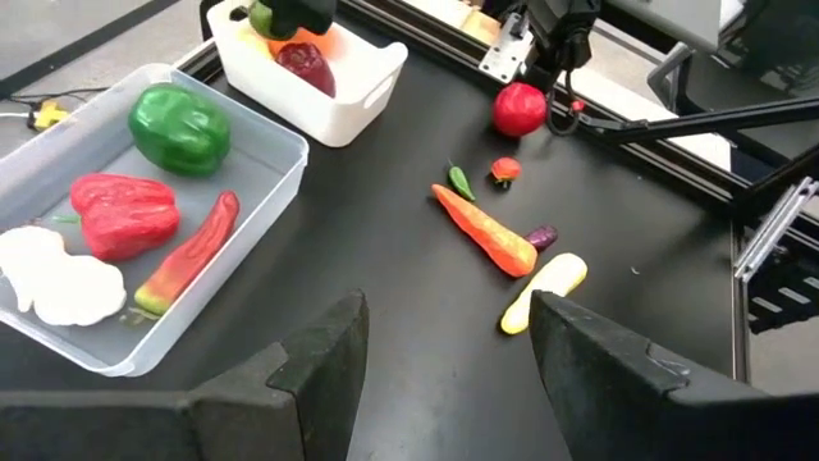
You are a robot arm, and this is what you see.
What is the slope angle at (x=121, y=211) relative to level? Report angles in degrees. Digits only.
22
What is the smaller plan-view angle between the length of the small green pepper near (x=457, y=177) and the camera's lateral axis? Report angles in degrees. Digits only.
68
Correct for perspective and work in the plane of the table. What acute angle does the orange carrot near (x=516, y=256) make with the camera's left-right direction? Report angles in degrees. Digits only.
43
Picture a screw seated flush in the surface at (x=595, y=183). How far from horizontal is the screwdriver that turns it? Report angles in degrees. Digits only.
90
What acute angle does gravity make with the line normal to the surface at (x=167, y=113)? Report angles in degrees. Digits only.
12
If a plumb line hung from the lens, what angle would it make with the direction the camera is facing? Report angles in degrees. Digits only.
33
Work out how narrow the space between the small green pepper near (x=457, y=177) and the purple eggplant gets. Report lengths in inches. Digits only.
3.0
